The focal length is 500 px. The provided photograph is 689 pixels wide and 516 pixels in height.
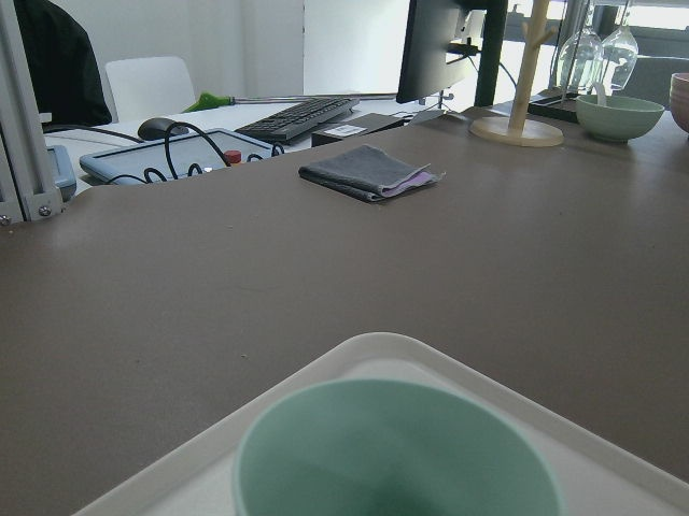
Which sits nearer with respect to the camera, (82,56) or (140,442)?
(140,442)

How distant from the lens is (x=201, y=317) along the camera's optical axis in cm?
33.9

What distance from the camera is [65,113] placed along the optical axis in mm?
1318

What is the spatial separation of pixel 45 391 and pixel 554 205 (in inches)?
19.70

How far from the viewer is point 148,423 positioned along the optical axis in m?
0.256

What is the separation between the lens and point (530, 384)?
29.5cm

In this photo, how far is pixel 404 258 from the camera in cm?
42.8

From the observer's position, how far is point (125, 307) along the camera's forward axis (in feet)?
1.125

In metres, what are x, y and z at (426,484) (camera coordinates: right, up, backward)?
(0.031, -0.085, -0.189)

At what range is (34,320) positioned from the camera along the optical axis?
326 mm

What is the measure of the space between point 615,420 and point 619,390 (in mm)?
28

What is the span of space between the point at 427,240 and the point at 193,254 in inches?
8.16

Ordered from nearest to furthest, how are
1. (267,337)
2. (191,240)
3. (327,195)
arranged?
(267,337) → (191,240) → (327,195)

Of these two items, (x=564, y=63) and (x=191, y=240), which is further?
(x=564, y=63)

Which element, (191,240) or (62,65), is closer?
(191,240)

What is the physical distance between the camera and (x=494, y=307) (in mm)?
365

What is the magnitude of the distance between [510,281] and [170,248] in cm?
28.1

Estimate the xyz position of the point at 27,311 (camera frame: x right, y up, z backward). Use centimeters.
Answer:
(-21.3, -3.4, -33.5)

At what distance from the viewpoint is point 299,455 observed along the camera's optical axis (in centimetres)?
18.0

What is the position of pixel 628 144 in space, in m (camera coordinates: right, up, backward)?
(0.456, 0.188, -0.805)

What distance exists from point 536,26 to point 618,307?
536 mm

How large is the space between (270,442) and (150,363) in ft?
0.496

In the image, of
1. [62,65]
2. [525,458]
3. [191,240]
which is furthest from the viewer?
[62,65]
